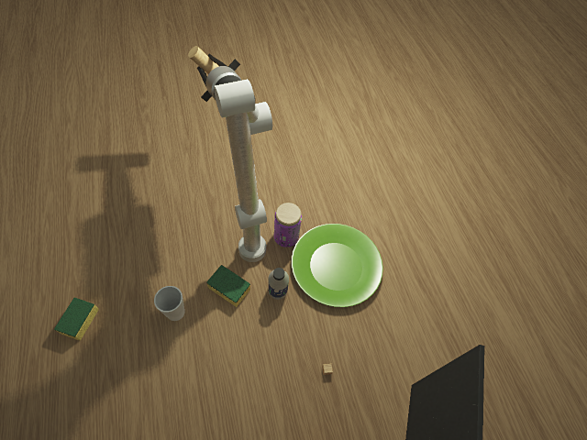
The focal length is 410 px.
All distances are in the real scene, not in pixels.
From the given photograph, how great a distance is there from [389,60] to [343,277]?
100.3cm

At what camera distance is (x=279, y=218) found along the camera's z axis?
1.114 m

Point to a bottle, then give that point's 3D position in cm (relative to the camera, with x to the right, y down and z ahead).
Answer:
(278,283), at (-3.9, 16.4, 106.2)

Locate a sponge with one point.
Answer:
(76,319)

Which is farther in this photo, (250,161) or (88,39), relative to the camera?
(88,39)

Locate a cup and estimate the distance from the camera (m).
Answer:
[170,302], 1.089 m

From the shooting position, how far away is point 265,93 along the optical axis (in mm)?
1560

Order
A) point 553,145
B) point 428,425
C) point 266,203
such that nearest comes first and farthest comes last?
1. point 428,425
2. point 266,203
3. point 553,145

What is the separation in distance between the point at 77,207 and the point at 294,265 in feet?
2.239

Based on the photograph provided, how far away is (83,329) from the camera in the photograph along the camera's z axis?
3.437 ft

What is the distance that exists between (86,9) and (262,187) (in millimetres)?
1190

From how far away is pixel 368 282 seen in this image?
1.166m

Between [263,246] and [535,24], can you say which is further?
[535,24]

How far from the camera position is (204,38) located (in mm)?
1708

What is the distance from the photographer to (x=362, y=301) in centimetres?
112.4

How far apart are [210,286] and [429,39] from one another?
143.1 centimetres

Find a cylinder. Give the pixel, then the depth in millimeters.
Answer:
(202, 60), 1046 millimeters

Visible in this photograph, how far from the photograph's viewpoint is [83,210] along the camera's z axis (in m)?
1.247

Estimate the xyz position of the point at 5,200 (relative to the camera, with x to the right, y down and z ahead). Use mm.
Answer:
(-868, -60, 1249)

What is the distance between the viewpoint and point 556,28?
1.895 meters

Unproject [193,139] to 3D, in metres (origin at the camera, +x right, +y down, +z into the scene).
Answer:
(-0.344, -0.275, 1.418)
